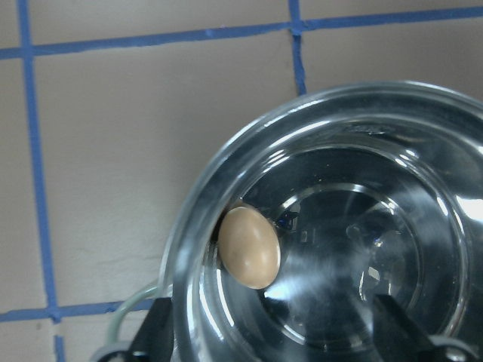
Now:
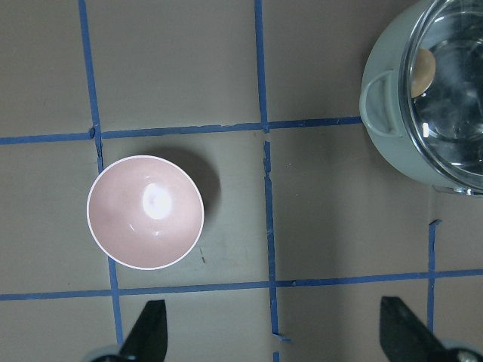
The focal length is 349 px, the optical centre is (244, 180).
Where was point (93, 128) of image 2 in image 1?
out of view
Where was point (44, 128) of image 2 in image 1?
out of view
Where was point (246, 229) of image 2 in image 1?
out of view
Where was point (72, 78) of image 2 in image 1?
out of view
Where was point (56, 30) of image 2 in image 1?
out of view
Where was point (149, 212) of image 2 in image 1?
out of view
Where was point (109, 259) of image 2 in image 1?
out of view
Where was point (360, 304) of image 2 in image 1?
out of view
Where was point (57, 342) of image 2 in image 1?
out of view
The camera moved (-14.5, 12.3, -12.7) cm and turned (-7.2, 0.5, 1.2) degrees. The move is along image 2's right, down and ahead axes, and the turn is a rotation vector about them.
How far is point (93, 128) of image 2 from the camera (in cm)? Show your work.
In image 1: out of view, so can't triangulate
Depth by eye ≈ 49.2 cm
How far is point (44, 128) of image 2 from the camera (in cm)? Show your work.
In image 1: out of view, so can't triangulate
Depth by eye ≈ 49.2 cm
